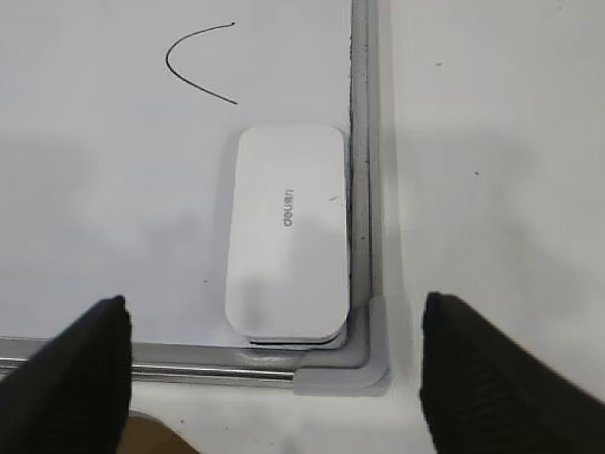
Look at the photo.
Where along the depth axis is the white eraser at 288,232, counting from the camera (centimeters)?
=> 28.8 cm
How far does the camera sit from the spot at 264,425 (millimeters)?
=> 283 mm
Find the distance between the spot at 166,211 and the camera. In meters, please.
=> 0.337 m
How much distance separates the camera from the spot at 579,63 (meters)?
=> 0.392 m
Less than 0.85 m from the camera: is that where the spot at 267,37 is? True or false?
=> True
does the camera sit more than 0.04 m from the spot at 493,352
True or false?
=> True
